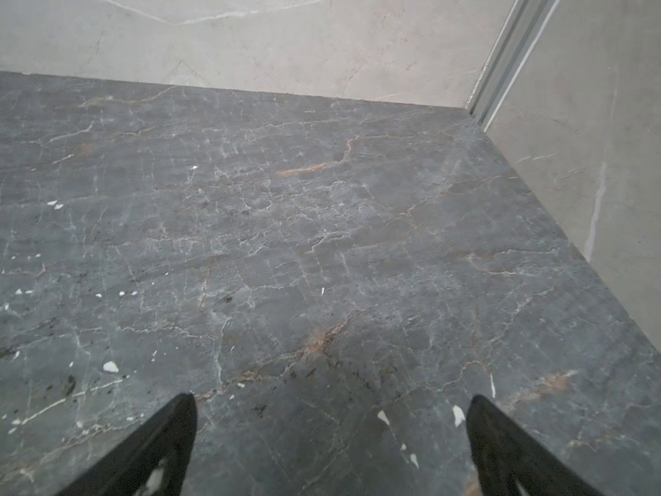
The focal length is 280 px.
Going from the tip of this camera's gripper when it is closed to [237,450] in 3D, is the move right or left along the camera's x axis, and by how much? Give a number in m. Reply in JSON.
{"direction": "left", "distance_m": 0.048}

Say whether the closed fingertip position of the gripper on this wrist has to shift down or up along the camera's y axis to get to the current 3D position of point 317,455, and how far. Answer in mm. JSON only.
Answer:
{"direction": "down", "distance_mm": 54}

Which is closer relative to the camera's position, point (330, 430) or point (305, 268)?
point (330, 430)

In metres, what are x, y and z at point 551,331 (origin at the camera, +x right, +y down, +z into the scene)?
(0.172, 0.061, 0.215)

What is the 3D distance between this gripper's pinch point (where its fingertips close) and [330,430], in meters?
0.08

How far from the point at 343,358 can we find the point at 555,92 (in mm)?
414

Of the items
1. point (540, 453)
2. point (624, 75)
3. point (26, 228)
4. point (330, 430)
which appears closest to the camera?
point (540, 453)

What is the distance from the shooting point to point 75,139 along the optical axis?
0.903 feet

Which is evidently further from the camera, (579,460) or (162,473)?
(579,460)

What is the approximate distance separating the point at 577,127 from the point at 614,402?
0.29 m

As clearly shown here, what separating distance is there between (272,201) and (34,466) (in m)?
0.21

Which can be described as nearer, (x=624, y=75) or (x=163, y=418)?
(x=163, y=418)

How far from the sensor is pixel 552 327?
21.7 centimetres

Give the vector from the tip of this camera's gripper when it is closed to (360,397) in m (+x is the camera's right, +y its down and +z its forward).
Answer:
(0.019, 0.035, 0.075)

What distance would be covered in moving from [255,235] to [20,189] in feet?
0.65

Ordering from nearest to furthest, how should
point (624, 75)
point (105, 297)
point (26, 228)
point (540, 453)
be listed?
point (540, 453) → point (105, 297) → point (26, 228) → point (624, 75)

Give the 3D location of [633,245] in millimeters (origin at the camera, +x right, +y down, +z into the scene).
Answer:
(309, -2, 282)

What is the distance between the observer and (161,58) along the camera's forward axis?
35.9 cm

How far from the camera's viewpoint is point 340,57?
15.18 inches

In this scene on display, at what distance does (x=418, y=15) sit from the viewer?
0.36 metres

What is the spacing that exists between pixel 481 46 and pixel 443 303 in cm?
38.7

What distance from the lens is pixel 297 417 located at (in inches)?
6.24

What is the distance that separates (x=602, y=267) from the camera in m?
0.31

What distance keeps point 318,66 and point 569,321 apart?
39.9cm

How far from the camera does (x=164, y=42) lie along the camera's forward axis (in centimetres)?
34.9

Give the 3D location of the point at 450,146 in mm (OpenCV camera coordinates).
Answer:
(156, -124, 362)

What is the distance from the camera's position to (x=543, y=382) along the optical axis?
190 mm
